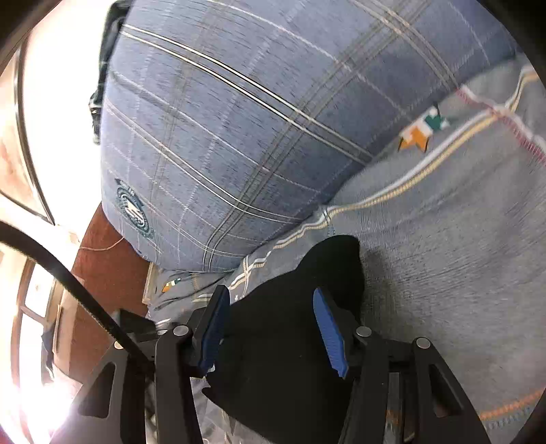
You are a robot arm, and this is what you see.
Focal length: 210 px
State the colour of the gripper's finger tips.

The gripper's finger tips are blue.

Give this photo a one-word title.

Pillow

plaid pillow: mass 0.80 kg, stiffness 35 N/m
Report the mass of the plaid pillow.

The mass of the plaid pillow is 0.80 kg.

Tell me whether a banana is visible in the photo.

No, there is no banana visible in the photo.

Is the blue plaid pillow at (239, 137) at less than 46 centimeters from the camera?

yes

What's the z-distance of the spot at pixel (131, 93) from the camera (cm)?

22.0

